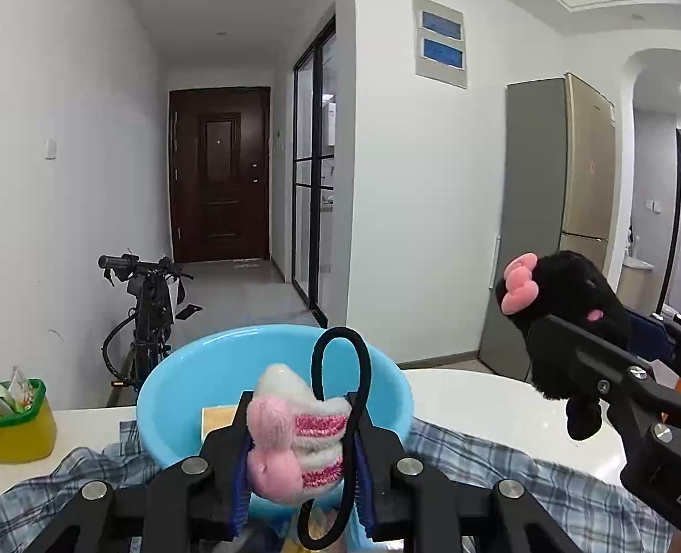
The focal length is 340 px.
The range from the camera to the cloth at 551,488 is 31.8 centimetres.
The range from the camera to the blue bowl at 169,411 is 33.6 centimetres.
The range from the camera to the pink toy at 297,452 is 8.2 centimetres.
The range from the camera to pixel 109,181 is 155.7 centimetres.
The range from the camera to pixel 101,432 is 37.2 centimetres.
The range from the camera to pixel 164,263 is 105.9 centimetres.
